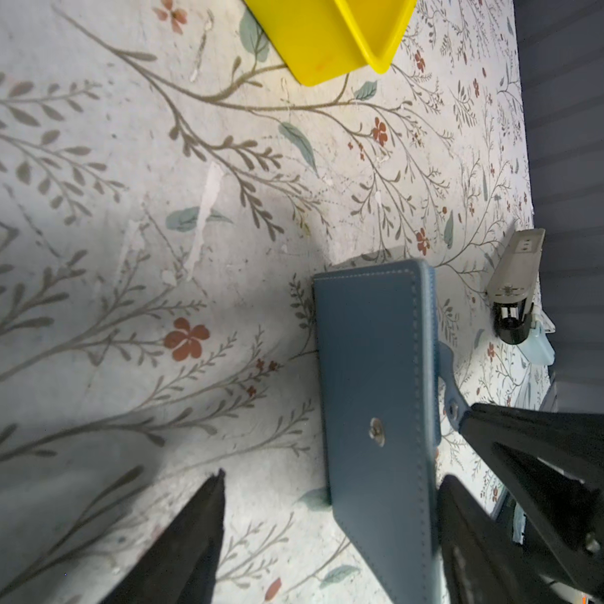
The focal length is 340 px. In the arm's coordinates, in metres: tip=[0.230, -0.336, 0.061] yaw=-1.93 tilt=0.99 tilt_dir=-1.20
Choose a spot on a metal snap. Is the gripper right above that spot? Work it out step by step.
Metal snap: at (377, 434)
Going straight down, the gripper lands at: (238, 460)
Offset right in the image ≈ 0.025 m
Offset up in the image ≈ 0.010 m
Image right, in the arm's axes = (cos(yaw), sin(yaw)) = (cos(-1.93), sin(-1.93)) = (-0.352, -0.936)
Image up, in the arm's axes = (-sin(yaw), cos(yaw)) = (0.936, -0.352)
Move = offset right · image right + offset up · image up = 0.025 · (-0.352, -0.936) + 0.010 · (0.936, -0.352) = (0.001, -0.027) m
Target = tip + move = (0.230, -0.336) + (0.001, -0.027) = (0.231, -0.363) m
Length of the move = √(0.001² + (-0.027)²) = 0.027 m
Lined up (within 0.02 m)? 0.027 ≥ 0.02, so no
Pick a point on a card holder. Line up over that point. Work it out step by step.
Card holder: at (373, 366)
Going straight down, the gripper lands at: (238, 460)
Offset right in the image ≈ 0.022 m
Offset up in the image ≈ 0.032 m
Image right, in the arm's axes = (cos(yaw), sin(yaw)) = (cos(-1.93), sin(-1.93)) = (-0.352, -0.936)
Image up, in the arm's axes = (-sin(yaw), cos(yaw)) = (0.936, -0.352)
Move = offset right · image right + offset up · image up = 0.022 · (-0.352, -0.936) + 0.032 · (0.936, -0.352) = (0.022, -0.032) m
Target = tip + move = (0.230, -0.336) + (0.022, -0.032) = (0.252, -0.368) m
Length of the move = √(0.022² + (-0.032)²) = 0.039 m
Lined up to begin with (within 0.02 m)? 0.039 ≥ 0.02, so no
